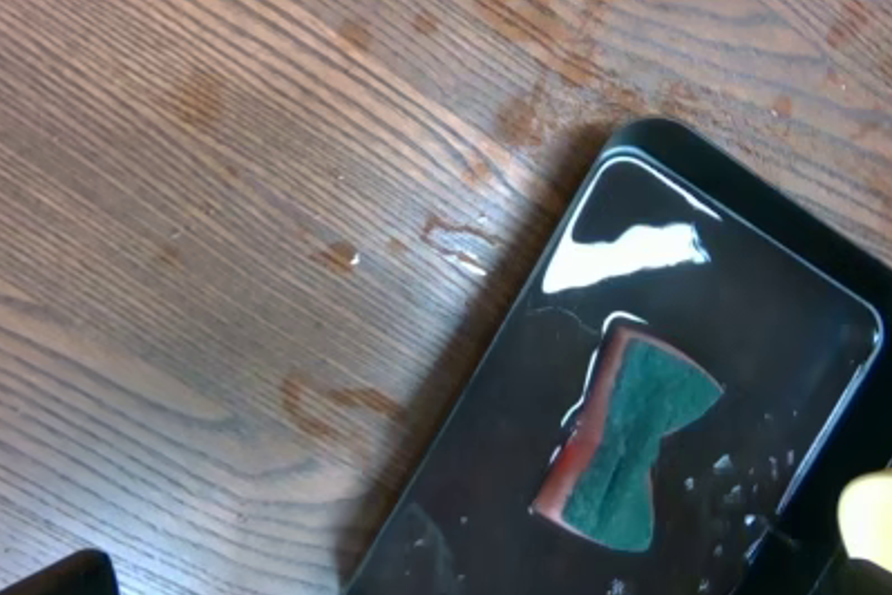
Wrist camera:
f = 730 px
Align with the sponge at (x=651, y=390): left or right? right
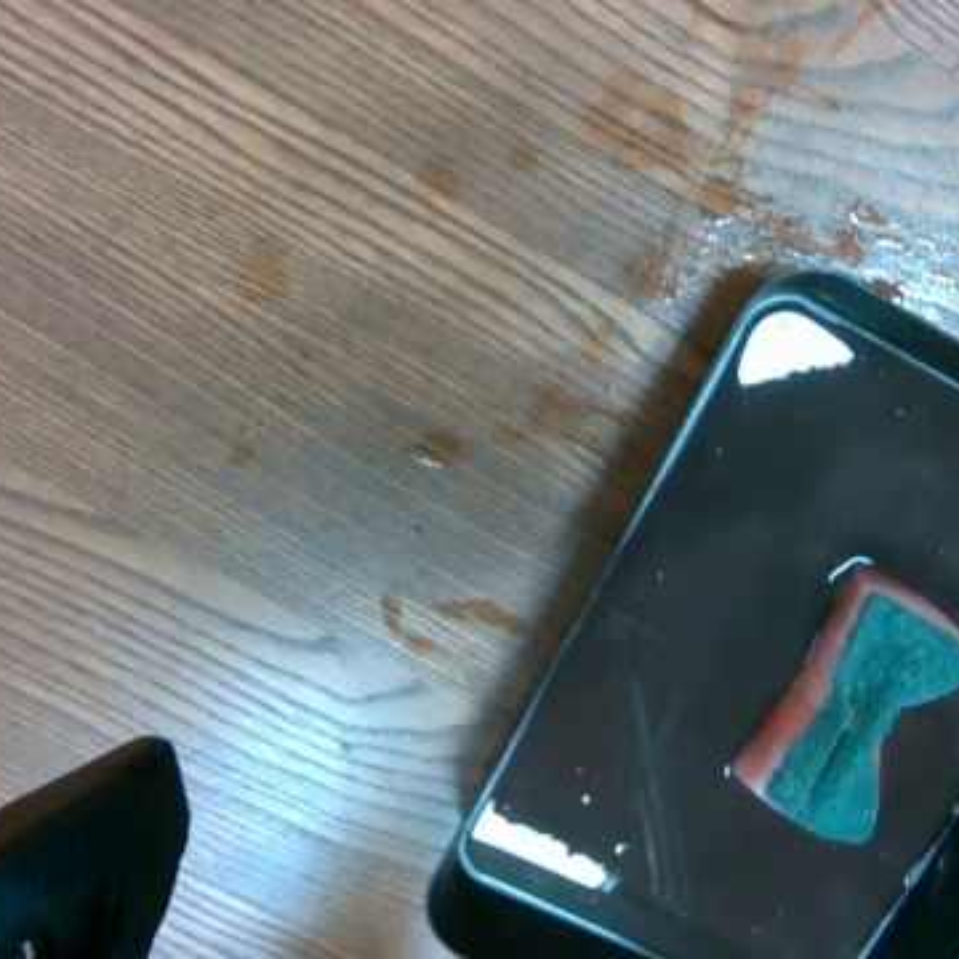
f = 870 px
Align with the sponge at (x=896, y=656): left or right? right
